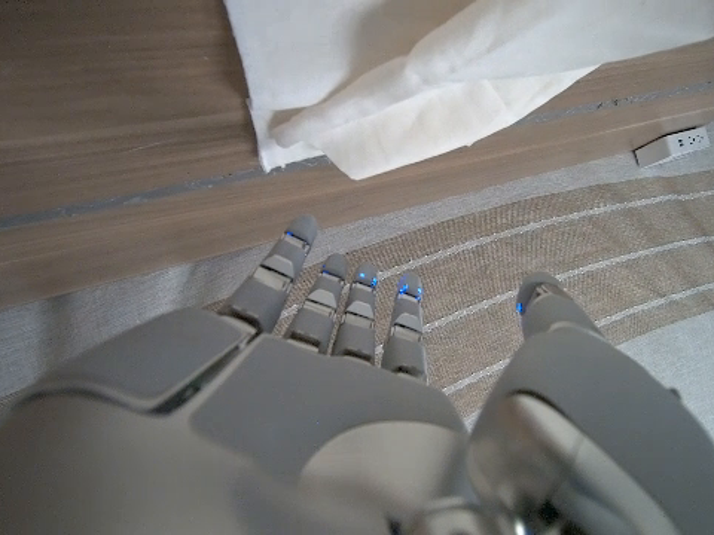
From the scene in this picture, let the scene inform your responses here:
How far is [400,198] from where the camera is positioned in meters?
0.508

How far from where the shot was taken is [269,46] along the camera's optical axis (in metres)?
0.153

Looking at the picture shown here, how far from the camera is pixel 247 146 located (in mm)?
247

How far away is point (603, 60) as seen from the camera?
0.513 ft

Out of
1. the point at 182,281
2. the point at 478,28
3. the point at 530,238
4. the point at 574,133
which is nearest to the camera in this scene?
the point at 478,28

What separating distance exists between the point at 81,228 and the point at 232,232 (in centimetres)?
15.0

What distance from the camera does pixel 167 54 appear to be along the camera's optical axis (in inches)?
6.19

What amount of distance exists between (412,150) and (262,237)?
1.019 feet

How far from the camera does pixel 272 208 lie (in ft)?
1.286

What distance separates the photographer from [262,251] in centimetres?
54.4

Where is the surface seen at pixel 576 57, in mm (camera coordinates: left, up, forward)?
(-108, 95, 153)

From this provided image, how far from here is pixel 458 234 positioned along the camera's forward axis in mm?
601

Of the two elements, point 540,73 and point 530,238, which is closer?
point 540,73

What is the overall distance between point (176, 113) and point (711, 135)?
1.114 m

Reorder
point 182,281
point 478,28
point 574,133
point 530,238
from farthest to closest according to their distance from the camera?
point 530,238 > point 182,281 > point 574,133 > point 478,28

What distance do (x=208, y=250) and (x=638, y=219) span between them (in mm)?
867

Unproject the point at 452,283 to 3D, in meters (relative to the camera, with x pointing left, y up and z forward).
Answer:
(-0.178, -0.027, 0.587)

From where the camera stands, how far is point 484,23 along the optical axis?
0.448 ft

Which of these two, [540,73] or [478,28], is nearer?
[478,28]

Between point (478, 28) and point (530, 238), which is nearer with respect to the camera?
point (478, 28)

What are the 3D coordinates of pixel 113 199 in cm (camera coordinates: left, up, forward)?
(17.7, 4.6, 27.1)

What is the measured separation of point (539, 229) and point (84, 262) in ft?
2.298

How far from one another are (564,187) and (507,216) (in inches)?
6.17
